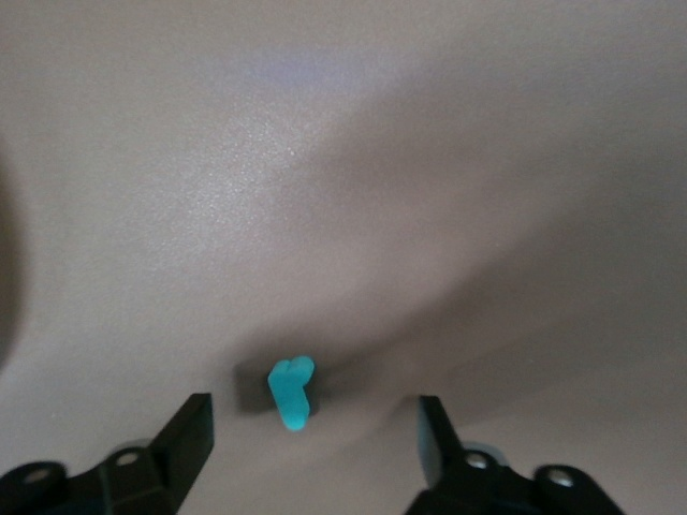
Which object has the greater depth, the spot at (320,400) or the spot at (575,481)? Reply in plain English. In this photo, of the spot at (320,400) and the spot at (575,481), the more distant one is the spot at (320,400).
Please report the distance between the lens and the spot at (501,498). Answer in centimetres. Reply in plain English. The distance from the camera to the spot at (501,498) is 10.1cm.
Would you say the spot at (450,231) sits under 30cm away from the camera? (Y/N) Y
